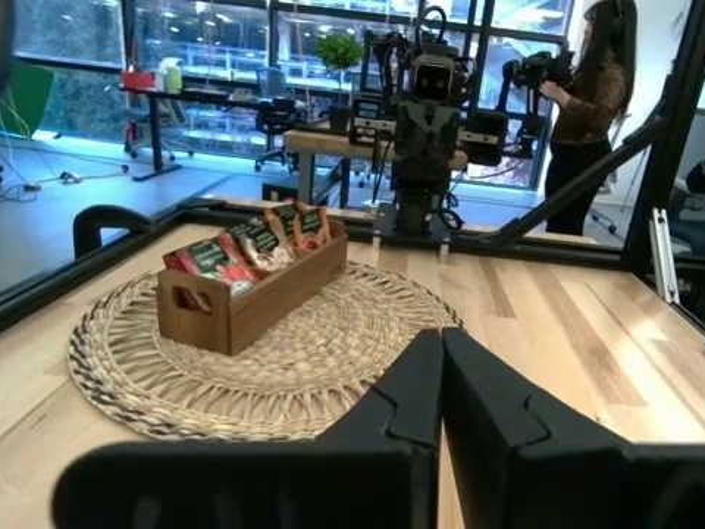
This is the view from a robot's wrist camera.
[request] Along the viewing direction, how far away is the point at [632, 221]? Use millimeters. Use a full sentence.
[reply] Along the camera's viewing axis, the point at [632, 221] is 717 mm out.
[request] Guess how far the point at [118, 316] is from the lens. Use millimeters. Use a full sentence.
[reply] The distance from the camera to the point at [118, 316] is 474 mm.
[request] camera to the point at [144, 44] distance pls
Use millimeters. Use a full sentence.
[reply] The point at [144, 44] lies at roughly 3982 mm from the camera.
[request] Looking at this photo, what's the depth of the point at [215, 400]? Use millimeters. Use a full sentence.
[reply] The estimated depth of the point at [215, 400] from the camera is 369 mm.
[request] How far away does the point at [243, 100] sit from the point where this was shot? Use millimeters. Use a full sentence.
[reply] The camera is separated from the point at [243, 100] by 3759 mm.
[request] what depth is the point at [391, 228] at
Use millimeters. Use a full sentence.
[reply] Measured from the camera, the point at [391, 228] is 741 mm away.
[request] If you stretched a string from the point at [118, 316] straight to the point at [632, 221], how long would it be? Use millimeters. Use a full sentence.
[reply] From the point at [118, 316] to the point at [632, 221] it is 721 mm.
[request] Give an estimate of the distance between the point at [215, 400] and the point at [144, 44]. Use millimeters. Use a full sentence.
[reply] The point at [144, 44] lies at a distance from the point at [215, 400] of about 4350 mm.
